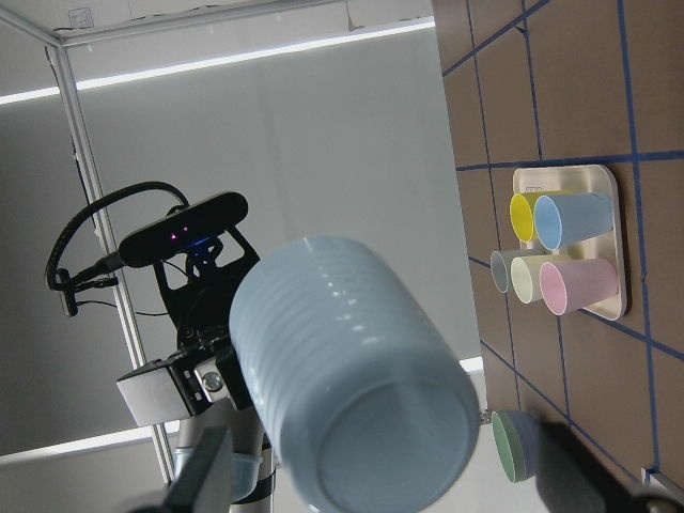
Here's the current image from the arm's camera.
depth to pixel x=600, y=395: 80.3 cm
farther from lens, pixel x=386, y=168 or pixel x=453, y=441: Pixel x=386, y=168
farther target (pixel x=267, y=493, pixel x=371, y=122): Pixel x=371, y=122
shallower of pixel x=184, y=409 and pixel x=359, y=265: Pixel x=359, y=265
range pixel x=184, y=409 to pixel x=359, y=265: 11.4 cm
